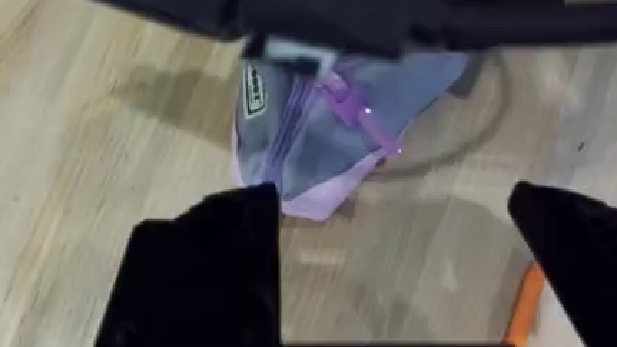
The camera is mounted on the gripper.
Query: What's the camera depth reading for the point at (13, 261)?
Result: Around 34.3 cm.
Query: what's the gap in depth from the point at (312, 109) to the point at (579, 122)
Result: Around 6.5 cm.
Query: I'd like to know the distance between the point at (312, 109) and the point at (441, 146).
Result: Around 10.8 cm.
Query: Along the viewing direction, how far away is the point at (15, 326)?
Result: Around 33.7 cm.
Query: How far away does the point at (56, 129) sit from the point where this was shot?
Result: Around 35.4 cm.
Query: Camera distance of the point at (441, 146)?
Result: Around 33.9 cm.
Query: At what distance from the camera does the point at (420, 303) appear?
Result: Around 32.6 cm.
